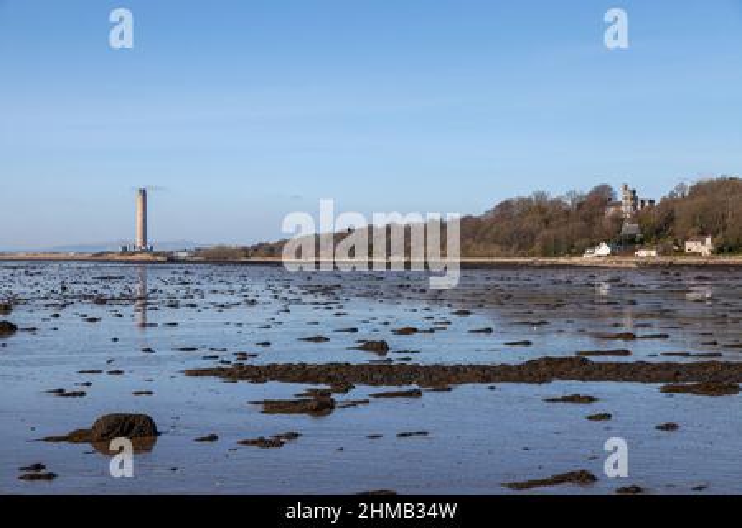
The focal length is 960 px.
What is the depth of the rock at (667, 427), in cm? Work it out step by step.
Opposite edges: (655, 426), (680, 426)
Physical span ≈ 39.0 cm
Apparent span = 680 - 655 = 25 px
Depth = focal length * physical span / apparent span = 960 * 39.0 / 25 = 1497.6 cm
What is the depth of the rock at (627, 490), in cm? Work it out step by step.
Opposite edges: (615, 489), (644, 489)
Physical span ≈ 35.3 cm
Apparent span = 644 - 615 = 29 px
Depth = focal length * physical span / apparent span = 960 * 35.3 / 29 = 1168.6 cm
